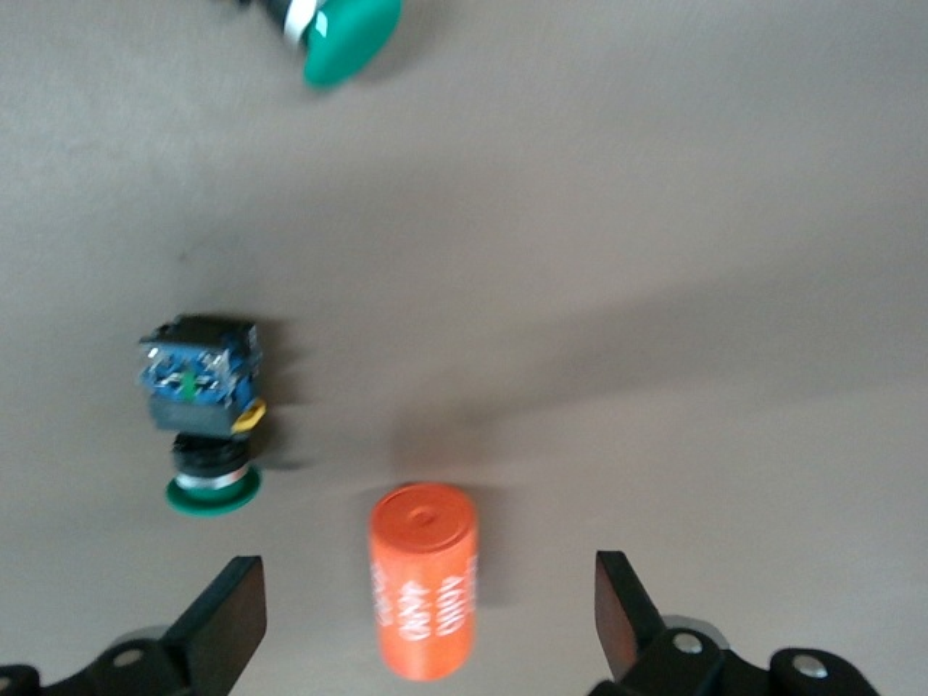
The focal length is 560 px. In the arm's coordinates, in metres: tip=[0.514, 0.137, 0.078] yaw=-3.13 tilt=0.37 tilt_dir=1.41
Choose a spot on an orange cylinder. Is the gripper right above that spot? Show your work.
Orange cylinder: pixel (424, 522)
Where the gripper would land: (457, 406)
Error right in the picture ≈ -0.013 m
Error up in the picture ≈ -0.043 m
Picture right, in the arm's axes = (cos(yaw), sin(yaw)) = (cos(-3.13), sin(-3.13)) = (-1.000, -0.012)
Picture up, in the arm's axes = (-sin(yaw), cos(yaw)) = (0.012, -1.000)
Move = error right × picture right + error up × picture up = -0.013 × (-1.000, -0.012) + (-0.043) × (0.012, -1.000) = (0.012, 0.043) m
Goal = tip + move = (0.514, 0.137) + (0.012, 0.043) = (0.526, 0.180) m
Distance to move = √(0.012² + 0.043²) = 0.045 m
Lined up (within 0.02 m)? 0.045 ≥ 0.02, so no
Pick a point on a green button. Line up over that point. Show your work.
Green button: pixel (350, 29)
Where the gripper would land: (457, 406)
Error right in the picture ≈ -0.023 m
Error up in the picture ≈ 0.141 m
Picture right, in the arm's axes = (cos(yaw), sin(yaw)) = (cos(-3.13), sin(-3.13)) = (-1.000, -0.012)
Picture up, in the arm's axes = (-sin(yaw), cos(yaw)) = (0.012, -1.000)
Move = error right × picture right + error up × picture up = -0.023 × (-1.000, -0.012) + 0.141 × (0.012, -1.000) = (0.025, -0.141) m
Goal = tip + move = (0.514, 0.137) + (0.025, -0.141) = (0.539, -0.004) m
Distance to move = √(0.025² + (-0.141)²) = 0.143 m
Lined up before moving (within 0.02 m)? 0.143 ≥ 0.02, so no
